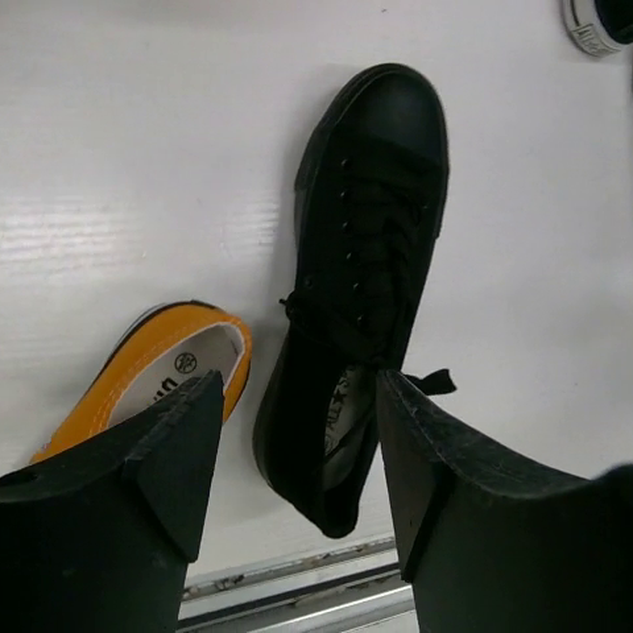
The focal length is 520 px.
Q: If you flipped this picture across its horizontal axis, on which side of the orange sneaker @ (165, 371) would the all-black shoe @ (361, 264) be: right or left?
A: right
Q: A hand reaching in from which edge of the photo is more likely to knock the orange sneaker @ (165, 371), left or right?
A: left
